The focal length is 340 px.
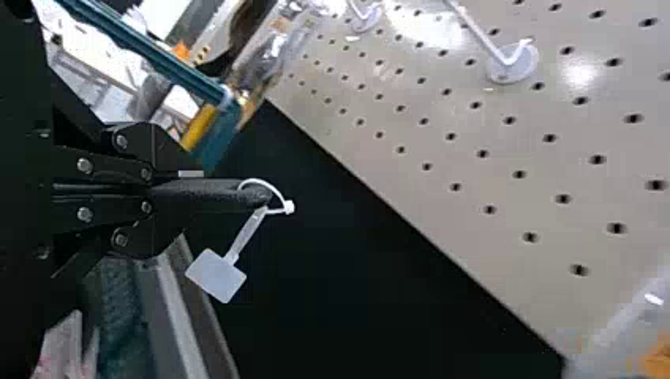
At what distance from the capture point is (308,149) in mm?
442

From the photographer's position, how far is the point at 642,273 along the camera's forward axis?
6.73 inches

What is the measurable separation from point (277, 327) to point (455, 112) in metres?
0.289

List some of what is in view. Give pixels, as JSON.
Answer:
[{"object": "small blank white tag", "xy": [217, 275]}]

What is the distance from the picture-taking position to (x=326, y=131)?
1.145 ft

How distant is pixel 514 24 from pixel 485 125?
87mm

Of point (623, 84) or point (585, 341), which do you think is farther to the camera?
point (623, 84)

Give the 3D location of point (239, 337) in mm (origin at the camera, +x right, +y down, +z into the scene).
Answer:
(-120, 178, 406)

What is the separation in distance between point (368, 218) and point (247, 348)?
208 mm

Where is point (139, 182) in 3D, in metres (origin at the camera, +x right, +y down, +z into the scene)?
(-0.071, -0.002, 0.121)

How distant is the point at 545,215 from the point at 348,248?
0.656 feet

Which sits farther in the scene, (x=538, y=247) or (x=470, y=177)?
(x=470, y=177)

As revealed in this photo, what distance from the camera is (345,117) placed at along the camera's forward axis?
0.340 m

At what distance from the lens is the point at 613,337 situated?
17.1 cm

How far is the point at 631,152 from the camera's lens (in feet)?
0.624

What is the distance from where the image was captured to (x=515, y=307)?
0.650 ft

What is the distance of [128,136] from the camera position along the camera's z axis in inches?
4.70

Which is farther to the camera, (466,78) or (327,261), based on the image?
(327,261)
